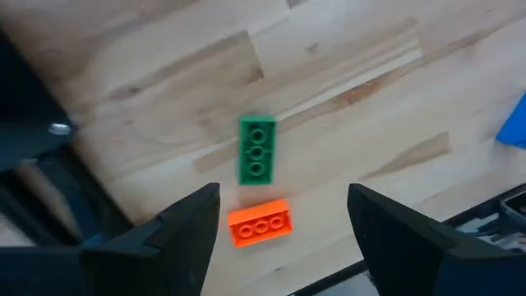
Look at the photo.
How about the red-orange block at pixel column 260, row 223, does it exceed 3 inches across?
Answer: no
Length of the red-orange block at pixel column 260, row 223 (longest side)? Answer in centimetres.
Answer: approximately 6.5 centimetres
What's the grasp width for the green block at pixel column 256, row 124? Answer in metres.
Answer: approximately 0.032 metres
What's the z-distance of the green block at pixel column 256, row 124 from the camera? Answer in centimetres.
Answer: approximately 23.8 centimetres
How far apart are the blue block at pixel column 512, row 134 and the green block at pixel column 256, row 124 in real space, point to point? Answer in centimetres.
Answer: approximately 29.6 centimetres
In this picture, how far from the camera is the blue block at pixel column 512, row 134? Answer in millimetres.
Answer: approximately 300 millimetres
